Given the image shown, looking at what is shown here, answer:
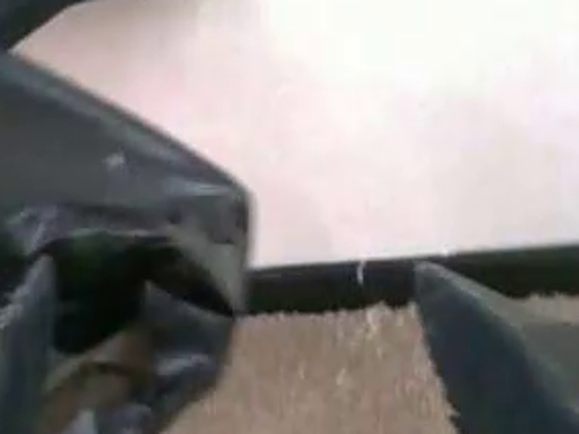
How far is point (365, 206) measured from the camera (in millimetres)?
631

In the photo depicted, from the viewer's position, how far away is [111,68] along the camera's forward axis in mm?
539

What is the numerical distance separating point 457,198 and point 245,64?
0.704ft

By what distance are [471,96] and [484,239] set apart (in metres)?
0.135

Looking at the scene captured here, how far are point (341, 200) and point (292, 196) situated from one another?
4.4 centimetres

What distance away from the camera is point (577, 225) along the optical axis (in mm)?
639

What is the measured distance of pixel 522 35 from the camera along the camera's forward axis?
522mm

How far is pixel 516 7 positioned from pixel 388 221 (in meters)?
0.187

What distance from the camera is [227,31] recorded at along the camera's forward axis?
51.8 centimetres

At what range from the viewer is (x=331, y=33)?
521 millimetres

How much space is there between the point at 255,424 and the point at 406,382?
0.150m

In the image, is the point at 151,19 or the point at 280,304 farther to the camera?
the point at 280,304

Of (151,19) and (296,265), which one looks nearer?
(151,19)

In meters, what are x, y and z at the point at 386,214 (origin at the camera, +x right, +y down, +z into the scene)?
(0.085, 0.000, 0.638)

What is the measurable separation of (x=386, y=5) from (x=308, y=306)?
27.9 centimetres

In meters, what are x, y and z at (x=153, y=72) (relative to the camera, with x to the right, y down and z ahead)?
(-0.113, -0.090, 0.541)

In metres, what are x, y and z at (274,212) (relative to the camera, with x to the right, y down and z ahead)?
(-0.017, -0.003, 0.638)

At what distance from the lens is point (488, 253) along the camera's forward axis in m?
0.663

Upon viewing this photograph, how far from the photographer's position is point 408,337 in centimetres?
69.0

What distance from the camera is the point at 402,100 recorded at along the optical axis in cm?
55.7
